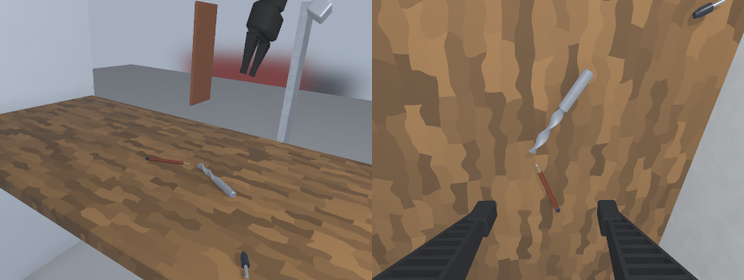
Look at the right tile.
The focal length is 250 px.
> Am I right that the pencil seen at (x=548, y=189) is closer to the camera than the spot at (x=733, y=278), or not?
Yes
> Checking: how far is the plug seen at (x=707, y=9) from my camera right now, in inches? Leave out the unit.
10.9
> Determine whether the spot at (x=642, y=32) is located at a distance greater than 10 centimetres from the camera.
Yes
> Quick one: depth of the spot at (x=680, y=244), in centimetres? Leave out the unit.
81.4
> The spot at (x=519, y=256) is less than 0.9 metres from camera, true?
Yes
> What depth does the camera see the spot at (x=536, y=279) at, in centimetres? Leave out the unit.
45.3
